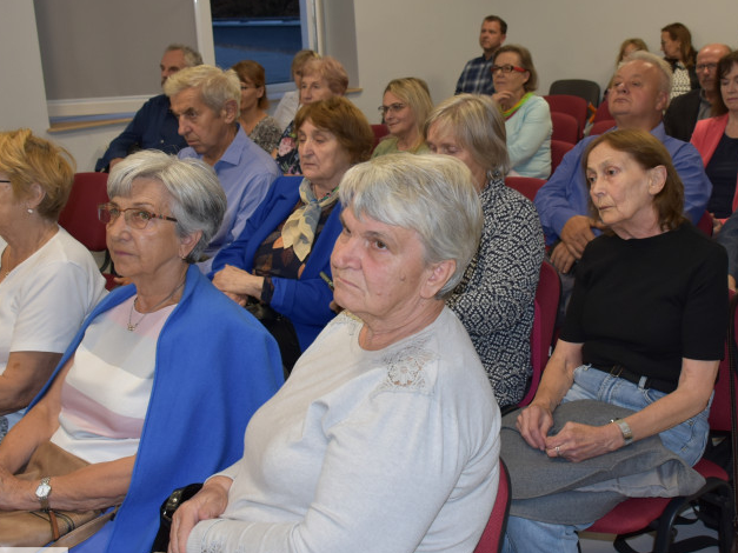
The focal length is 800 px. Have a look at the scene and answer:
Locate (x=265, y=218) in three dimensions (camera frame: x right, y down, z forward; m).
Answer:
(-0.36, -0.21, 2.86)

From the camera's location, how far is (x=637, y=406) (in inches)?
76.0

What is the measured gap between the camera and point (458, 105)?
2512mm

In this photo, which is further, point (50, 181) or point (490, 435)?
point (50, 181)

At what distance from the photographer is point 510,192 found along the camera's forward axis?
7.63ft

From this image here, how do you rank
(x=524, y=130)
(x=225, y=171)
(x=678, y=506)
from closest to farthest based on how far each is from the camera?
(x=678, y=506)
(x=225, y=171)
(x=524, y=130)

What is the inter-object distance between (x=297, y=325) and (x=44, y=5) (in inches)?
158

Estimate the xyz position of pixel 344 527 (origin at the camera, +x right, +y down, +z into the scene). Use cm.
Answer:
(-3, 36, 115)

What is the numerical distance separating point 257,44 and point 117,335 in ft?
19.9

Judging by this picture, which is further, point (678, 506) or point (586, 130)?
point (586, 130)

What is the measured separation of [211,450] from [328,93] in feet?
10.7

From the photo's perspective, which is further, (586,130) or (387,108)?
(586,130)

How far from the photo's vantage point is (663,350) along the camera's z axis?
1902 mm

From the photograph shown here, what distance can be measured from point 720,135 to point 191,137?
94.3 inches

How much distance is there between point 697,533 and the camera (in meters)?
2.46

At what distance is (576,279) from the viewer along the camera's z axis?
2120 mm

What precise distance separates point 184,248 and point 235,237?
1.28m

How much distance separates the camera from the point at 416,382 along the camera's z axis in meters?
1.20

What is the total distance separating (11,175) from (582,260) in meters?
1.53

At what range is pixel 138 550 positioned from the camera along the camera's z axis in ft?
5.37

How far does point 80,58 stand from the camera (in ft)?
18.7

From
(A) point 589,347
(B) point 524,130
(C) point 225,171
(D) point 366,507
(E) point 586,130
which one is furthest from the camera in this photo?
(E) point 586,130

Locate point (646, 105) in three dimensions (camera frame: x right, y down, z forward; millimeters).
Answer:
(1140, -703, 3197)
